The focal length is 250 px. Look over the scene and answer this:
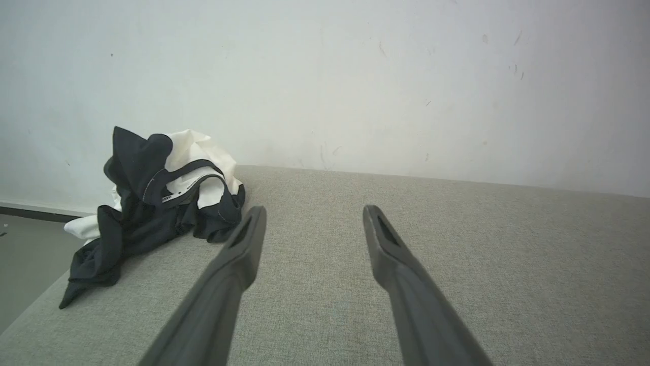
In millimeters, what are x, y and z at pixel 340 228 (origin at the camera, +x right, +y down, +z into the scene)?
(24, 71, 340)

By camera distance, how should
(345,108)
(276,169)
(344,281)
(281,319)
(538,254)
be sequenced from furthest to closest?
1. (345,108)
2. (276,169)
3. (538,254)
4. (344,281)
5. (281,319)

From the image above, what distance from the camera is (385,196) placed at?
42.0cm

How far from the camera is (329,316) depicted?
235 millimetres

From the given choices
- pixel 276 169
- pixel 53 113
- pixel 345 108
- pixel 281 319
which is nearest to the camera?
pixel 281 319

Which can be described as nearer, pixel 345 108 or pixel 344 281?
pixel 344 281

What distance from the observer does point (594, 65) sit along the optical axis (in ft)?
1.559

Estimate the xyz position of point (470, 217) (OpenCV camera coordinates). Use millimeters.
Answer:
(218, 61, 366)

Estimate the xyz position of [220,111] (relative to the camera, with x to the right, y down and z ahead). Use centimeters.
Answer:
(-26.2, -16.6, 63.1)

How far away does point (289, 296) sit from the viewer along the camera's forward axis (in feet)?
0.829

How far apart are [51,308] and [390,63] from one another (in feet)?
2.128

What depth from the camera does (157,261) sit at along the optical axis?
11.69 inches

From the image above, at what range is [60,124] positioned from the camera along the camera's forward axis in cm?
70.3

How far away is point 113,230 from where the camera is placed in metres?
0.279

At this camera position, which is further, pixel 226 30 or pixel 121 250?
pixel 226 30

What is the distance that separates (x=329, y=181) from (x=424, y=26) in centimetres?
36.6

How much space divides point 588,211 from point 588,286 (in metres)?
0.208

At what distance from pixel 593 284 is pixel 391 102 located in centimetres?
45.1

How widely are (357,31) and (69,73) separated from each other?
74.6cm

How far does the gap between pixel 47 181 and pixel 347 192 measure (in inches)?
43.03

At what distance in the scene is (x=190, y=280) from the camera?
0.271 metres

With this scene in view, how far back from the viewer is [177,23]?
1.765 feet

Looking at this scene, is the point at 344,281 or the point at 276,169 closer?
the point at 344,281
